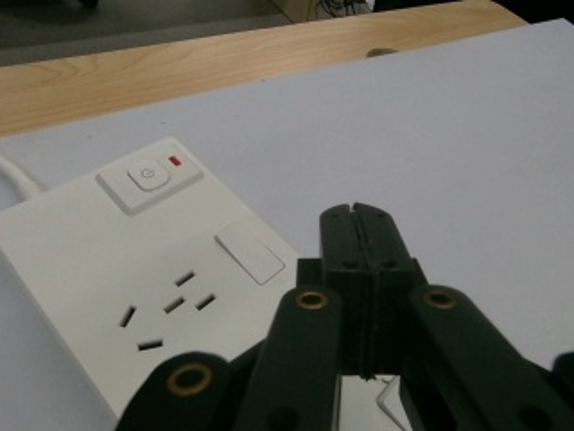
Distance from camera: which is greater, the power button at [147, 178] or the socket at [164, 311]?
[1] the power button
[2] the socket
1
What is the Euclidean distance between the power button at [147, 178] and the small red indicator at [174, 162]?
1.5 centimetres
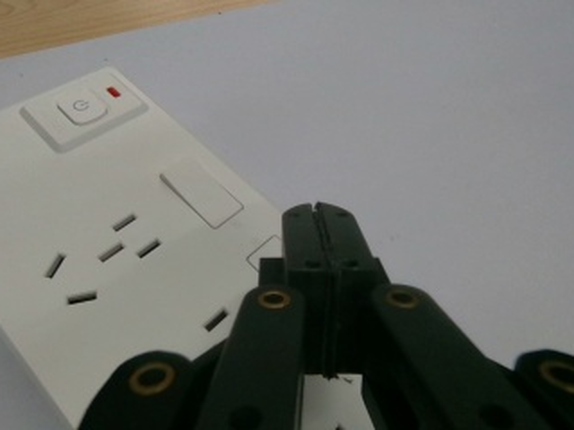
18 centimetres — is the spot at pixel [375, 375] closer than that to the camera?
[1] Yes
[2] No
1
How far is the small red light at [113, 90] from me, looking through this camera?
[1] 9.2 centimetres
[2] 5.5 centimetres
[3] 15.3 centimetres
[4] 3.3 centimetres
3
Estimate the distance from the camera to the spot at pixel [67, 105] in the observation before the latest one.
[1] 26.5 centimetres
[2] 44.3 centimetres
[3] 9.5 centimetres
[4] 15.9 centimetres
1
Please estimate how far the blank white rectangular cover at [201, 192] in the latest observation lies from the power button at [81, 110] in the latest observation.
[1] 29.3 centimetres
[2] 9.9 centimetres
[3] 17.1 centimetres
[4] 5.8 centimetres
4
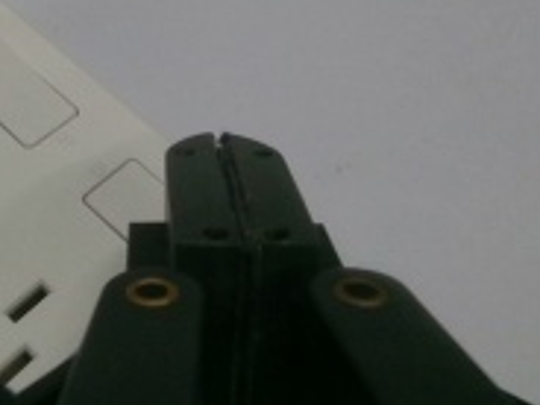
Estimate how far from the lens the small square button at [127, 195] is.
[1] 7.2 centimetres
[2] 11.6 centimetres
2
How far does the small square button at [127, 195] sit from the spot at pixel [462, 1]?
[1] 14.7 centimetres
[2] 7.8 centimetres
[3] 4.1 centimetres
1
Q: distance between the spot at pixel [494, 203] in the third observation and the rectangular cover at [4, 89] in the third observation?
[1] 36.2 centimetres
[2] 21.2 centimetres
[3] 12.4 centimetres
3
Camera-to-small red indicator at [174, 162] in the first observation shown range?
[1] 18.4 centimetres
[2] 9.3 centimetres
1
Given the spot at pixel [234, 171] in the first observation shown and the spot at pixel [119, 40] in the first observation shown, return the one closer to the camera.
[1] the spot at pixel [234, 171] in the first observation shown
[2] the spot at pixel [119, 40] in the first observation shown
1
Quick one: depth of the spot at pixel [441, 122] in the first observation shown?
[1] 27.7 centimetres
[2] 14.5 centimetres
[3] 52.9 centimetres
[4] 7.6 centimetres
1
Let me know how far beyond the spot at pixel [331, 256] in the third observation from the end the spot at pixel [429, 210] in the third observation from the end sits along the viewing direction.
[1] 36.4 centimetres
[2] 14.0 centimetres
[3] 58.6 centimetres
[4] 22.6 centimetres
2
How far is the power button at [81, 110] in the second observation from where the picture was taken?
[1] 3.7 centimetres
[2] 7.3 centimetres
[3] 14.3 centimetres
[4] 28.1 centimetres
3
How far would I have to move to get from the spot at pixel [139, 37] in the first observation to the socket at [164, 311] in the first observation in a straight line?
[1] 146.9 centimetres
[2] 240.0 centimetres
1
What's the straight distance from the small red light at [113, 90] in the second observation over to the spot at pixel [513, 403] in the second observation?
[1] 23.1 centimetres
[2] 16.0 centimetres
2
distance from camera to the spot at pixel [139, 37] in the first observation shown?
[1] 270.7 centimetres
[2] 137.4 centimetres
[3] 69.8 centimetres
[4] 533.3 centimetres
2
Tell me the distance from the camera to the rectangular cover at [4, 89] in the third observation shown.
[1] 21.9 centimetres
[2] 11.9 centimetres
2
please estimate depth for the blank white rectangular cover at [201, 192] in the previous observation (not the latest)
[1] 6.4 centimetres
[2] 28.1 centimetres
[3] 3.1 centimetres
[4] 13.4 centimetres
4
